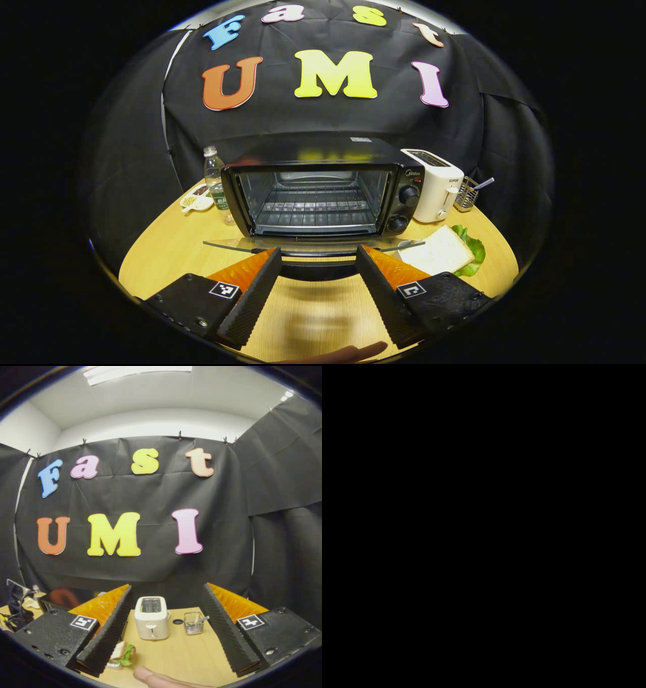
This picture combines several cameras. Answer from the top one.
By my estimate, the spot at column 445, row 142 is 594 millimeters from the camera.
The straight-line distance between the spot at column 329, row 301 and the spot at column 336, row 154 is 272 millimeters.
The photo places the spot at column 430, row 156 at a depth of 382 millimeters.
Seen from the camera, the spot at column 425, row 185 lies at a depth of 302 millimeters.
